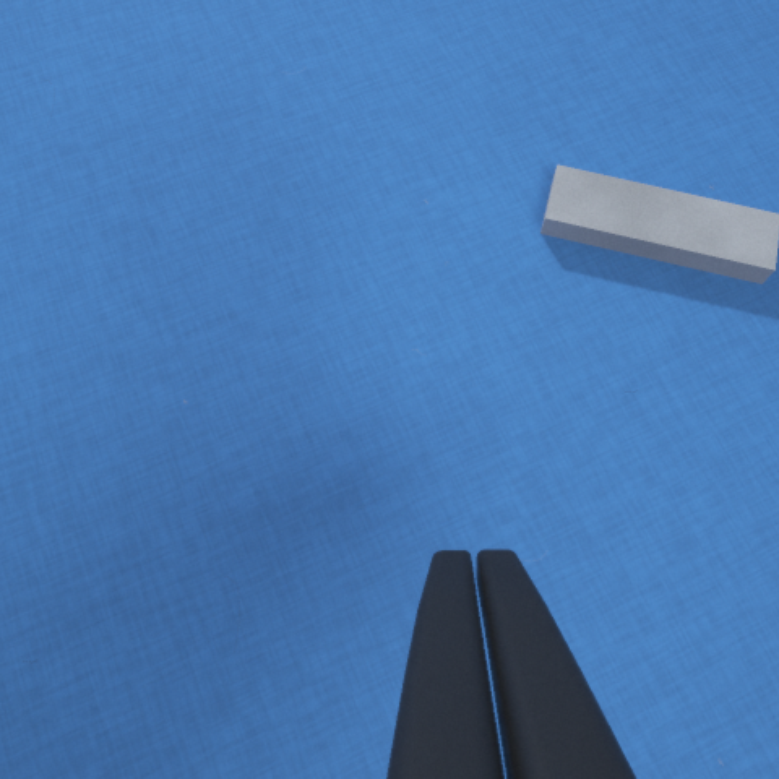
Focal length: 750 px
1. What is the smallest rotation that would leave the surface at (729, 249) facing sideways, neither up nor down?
approximately 90 deg
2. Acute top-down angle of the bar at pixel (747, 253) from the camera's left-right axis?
approximately 15 deg
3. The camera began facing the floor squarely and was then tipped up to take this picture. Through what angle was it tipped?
approximately 19 deg
